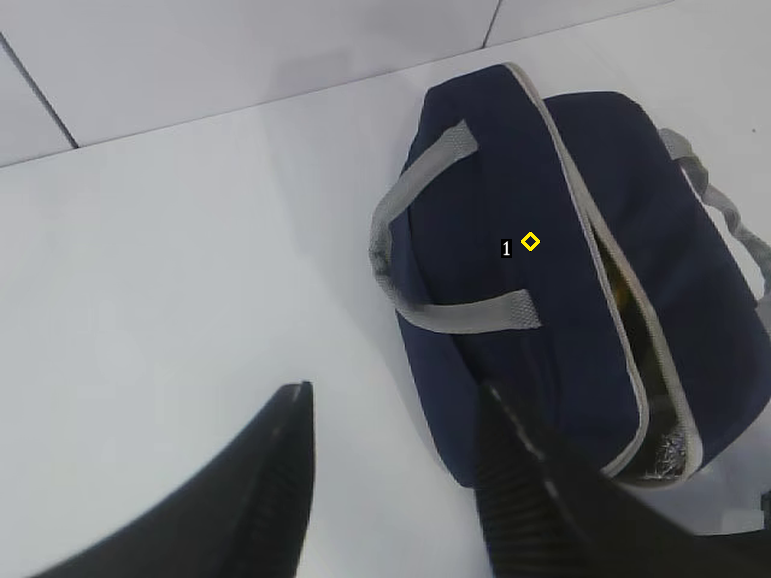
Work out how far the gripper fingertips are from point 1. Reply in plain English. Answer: 6.5 inches from the fingertips.
